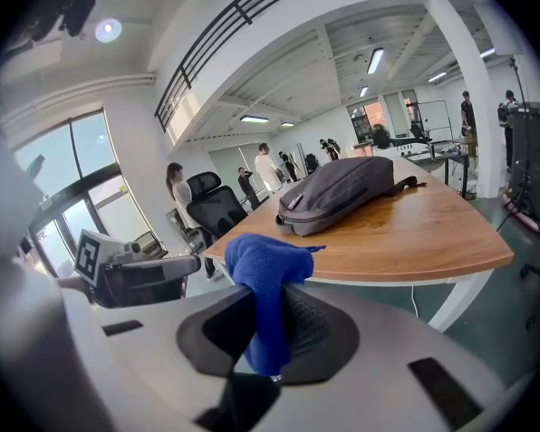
Measured from the camera, the farther of the backpack at pixel (340, 195) and the cloth at pixel (265, 285) is the backpack.
Comparing the surface at (201, 139) and the surface at (240, 272), the more distant object is the surface at (201, 139).
Between the surface at (197, 163) and the surface at (193, 110), the object deeper in the scene is the surface at (197, 163).
The real-world distance between the backpack at pixel (340, 195) and the cloth at pixel (265, 285) is approximately 0.36 meters.
Between the surface at (363, 113) and the surface at (301, 225), the one that comes first in depth is the surface at (301, 225).
Seen from the camera, the surface at (361, 112) lies at a depth of 3.78 meters.
Straight-line distance, the surface at (240, 272) to the surface at (301, 225): 0.34 meters.
